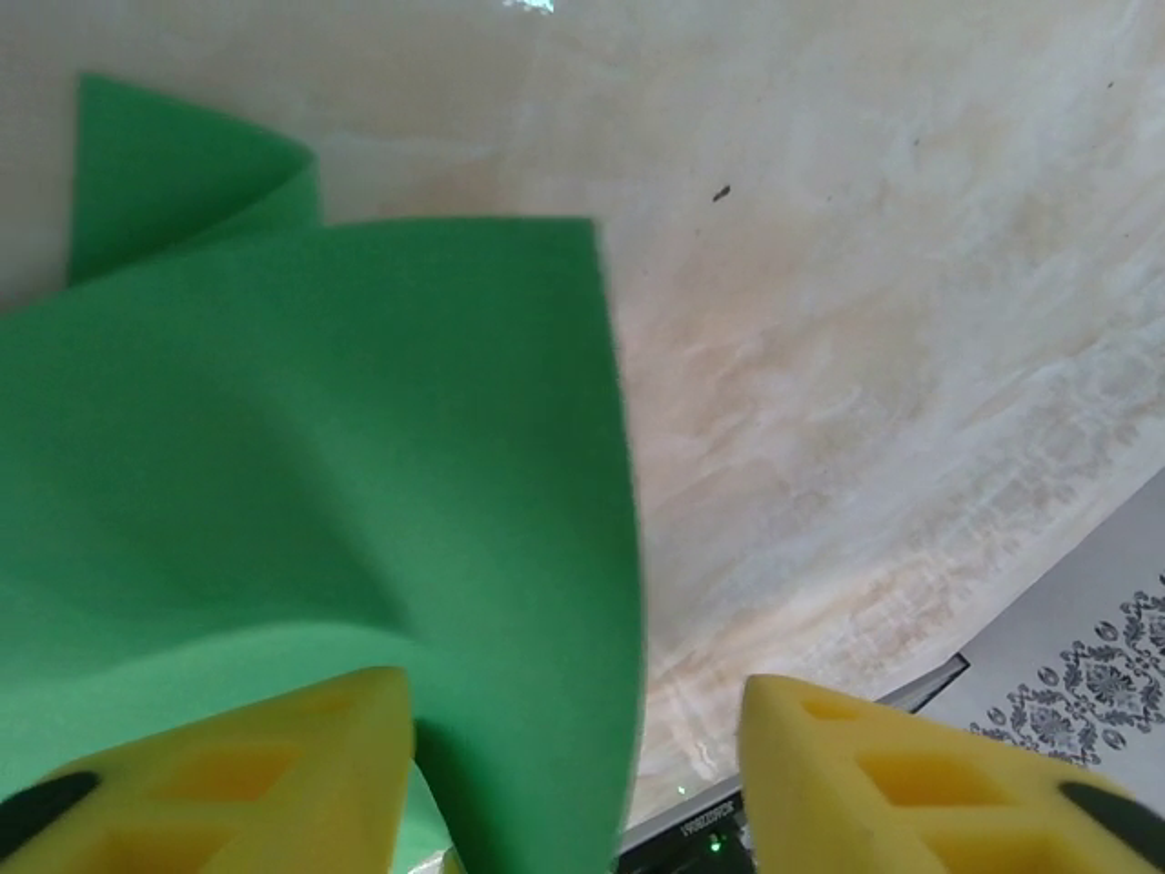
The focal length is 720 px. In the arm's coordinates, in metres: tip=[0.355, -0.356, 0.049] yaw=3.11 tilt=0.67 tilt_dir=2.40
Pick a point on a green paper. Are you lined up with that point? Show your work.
Green paper: at (304, 454)
Where the gripper would land if it went straight down: (524, 618)
Offset right in the image ≈ -0.018 m
Offset up in the image ≈ 0.036 m
Image right, in the arm's axes = (cos(yaw), sin(yaw)) = (cos(3.11), sin(3.11)) = (-1.000, 0.032)
Image up, in the arm's axes = (-sin(yaw), cos(yaw)) = (-0.032, -1.000)
Move = offset right * image right + offset up * image up = -0.018 * (-1.000, 0.032) + 0.036 * (-0.032, -1.000) = (0.017, -0.037) m
Goal = tip + move = (0.355, -0.356) + (0.017, -0.037) = (0.372, -0.393) m
Length of the move = sqrt(0.017^2 + (-0.037)^2) = 0.041 m
Lined up (within 0.02 m)? 0.041 >= 0.02, so no
